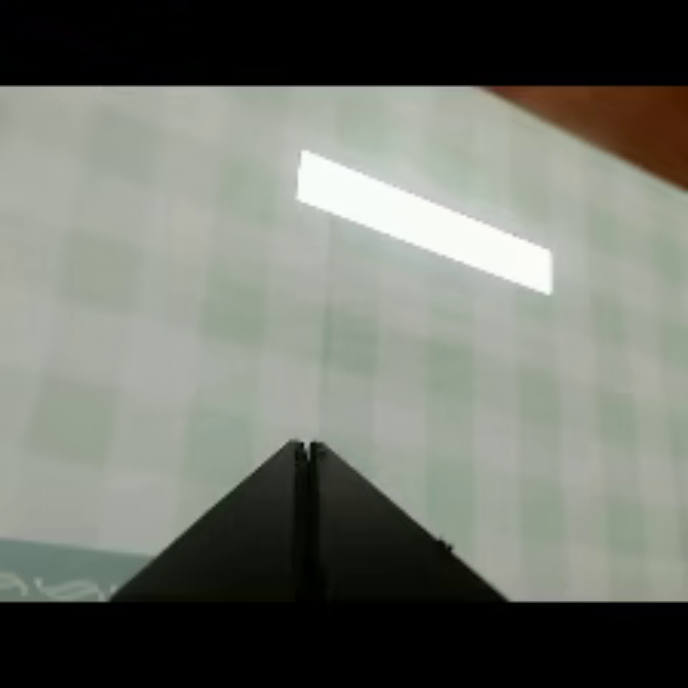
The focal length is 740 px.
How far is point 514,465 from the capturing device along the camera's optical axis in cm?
49.9

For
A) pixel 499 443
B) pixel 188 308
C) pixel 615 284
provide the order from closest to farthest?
pixel 188 308 → pixel 499 443 → pixel 615 284

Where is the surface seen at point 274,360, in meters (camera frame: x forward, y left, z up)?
(0.433, 0.027, -0.003)

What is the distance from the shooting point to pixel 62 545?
349 mm

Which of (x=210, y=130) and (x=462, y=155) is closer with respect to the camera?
(x=210, y=130)

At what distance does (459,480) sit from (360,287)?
0.140 m

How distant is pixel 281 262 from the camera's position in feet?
1.493

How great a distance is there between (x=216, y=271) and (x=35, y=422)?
0.134m

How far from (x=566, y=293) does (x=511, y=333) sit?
0.249 feet

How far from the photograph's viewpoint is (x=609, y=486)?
53.7 centimetres

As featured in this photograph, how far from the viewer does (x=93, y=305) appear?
0.390 m

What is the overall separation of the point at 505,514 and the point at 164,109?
33.5 centimetres

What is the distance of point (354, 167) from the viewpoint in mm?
506

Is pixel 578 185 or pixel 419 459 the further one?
pixel 578 185

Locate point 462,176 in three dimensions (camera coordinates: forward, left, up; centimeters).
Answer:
(55.6, -10.7, 13.6)

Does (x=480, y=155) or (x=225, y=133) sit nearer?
(x=225, y=133)

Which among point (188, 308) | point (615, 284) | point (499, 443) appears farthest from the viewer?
point (615, 284)

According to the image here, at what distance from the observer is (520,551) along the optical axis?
481mm

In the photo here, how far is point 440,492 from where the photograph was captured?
464 millimetres

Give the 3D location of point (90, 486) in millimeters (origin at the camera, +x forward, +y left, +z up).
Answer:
(363, 113, -64)

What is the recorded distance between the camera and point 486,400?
504 millimetres

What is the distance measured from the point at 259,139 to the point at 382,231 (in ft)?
0.334

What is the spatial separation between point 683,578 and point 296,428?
32.9 cm
